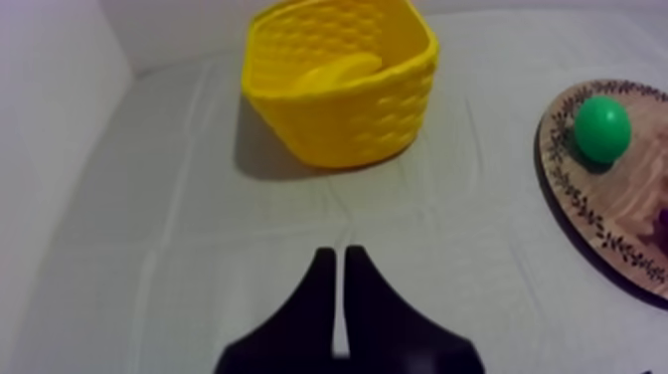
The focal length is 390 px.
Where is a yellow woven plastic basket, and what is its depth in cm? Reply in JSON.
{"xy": [343, 129], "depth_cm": 34.0}
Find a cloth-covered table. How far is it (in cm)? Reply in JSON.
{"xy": [150, 249], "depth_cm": 38.1}
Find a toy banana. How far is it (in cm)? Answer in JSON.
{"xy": [340, 71], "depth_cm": 51.3}
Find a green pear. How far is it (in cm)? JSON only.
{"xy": [602, 129], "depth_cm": 30.3}
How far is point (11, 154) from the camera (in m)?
0.361
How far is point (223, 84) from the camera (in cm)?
58.8
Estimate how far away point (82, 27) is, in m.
0.507
